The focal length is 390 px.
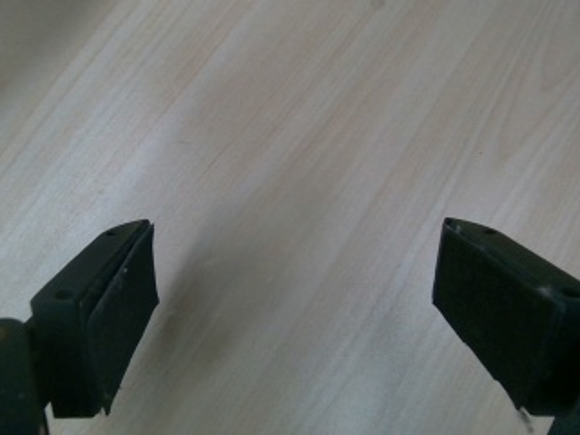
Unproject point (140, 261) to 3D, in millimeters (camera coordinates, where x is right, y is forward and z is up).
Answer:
(-33, 83, -10)

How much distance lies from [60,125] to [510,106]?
18.0cm

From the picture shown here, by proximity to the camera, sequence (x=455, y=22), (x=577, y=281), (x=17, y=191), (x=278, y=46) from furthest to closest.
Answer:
(x=455, y=22) > (x=278, y=46) > (x=17, y=191) > (x=577, y=281)

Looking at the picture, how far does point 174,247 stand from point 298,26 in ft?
0.325

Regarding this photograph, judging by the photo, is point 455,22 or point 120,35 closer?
point 120,35

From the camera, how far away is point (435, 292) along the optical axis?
0.102 m

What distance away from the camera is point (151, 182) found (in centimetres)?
13.6

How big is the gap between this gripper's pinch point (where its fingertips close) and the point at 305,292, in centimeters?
3.8

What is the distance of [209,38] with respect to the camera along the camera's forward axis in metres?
0.147

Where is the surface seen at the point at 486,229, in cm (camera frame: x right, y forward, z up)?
(4.4, 9.2, -0.3)

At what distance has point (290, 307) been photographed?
0.471 ft

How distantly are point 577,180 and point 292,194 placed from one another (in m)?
0.127

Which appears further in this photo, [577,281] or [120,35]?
[120,35]

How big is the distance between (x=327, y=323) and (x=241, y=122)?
8.1 centimetres

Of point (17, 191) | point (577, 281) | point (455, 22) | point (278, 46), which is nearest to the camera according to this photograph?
point (577, 281)

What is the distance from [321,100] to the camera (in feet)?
0.509

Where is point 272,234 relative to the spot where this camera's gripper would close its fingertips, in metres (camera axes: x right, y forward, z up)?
(-0.007, 0.031, 0.001)

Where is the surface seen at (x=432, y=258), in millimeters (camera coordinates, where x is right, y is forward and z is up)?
(55, 159, -16)

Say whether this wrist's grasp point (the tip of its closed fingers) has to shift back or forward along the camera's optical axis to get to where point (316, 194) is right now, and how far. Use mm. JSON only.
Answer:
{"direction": "forward", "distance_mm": 37}

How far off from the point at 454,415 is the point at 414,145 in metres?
0.105

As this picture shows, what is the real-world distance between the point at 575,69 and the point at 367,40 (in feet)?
0.327

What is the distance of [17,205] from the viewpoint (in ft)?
0.409

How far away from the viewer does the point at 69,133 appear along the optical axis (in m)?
0.131

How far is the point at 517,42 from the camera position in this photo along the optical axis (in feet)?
0.593

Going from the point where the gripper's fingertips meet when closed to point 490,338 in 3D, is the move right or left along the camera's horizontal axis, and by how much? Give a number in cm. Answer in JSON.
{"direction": "right", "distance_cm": 4.0}

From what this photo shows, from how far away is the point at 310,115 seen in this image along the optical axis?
0.504ft
